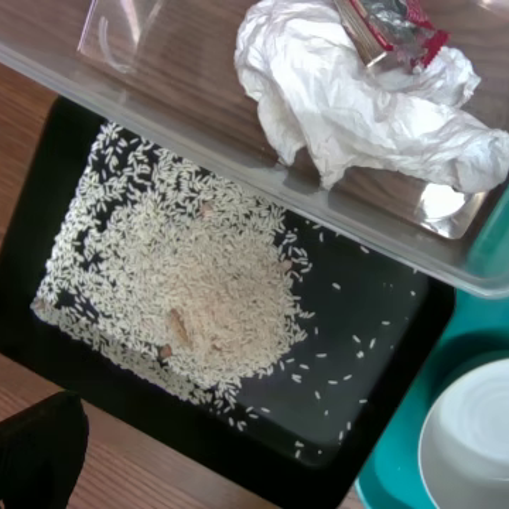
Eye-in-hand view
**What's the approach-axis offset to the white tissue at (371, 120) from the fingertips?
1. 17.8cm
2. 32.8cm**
1. 17.8cm

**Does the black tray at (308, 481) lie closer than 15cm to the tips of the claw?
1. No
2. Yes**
1. No

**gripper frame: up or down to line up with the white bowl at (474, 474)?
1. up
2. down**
2. down

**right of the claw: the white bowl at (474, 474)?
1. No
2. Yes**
2. Yes

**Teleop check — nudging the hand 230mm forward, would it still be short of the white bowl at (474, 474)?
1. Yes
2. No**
2. No

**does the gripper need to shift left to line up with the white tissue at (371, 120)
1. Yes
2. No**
2. No

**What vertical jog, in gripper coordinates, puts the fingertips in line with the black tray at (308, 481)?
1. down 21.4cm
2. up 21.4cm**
1. down 21.4cm

